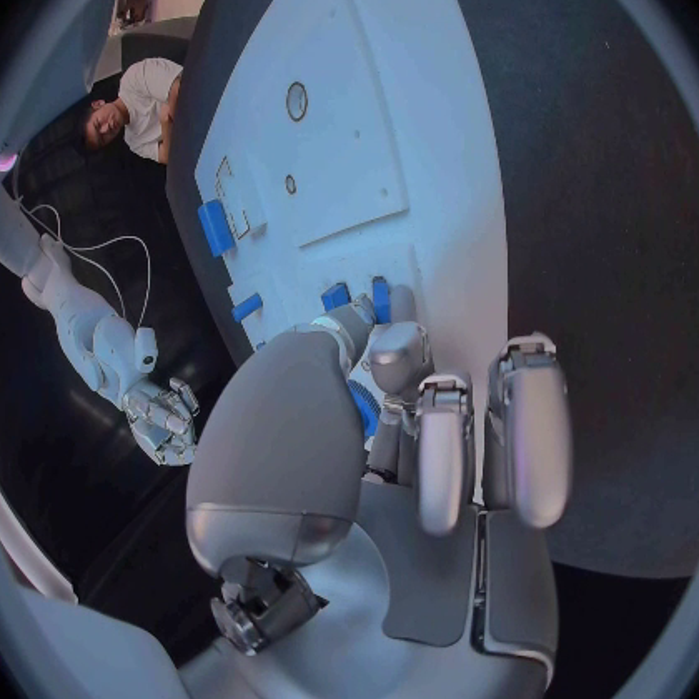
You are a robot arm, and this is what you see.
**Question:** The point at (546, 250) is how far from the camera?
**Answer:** approx. 8.0 cm

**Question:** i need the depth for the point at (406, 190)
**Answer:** approx. 11.2 cm

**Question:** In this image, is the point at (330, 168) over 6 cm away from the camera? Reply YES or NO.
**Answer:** YES

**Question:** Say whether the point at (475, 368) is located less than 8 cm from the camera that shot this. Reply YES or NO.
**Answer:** NO

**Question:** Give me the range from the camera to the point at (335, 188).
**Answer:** approx. 13.4 cm

